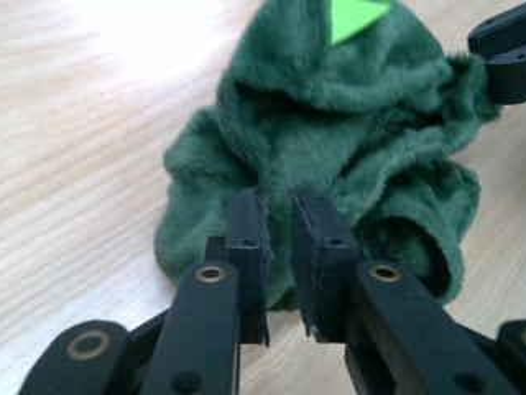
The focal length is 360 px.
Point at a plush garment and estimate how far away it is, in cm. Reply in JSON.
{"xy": [349, 140], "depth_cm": 13.3}
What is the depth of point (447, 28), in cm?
29.6
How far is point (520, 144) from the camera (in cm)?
24.2
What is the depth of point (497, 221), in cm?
20.7
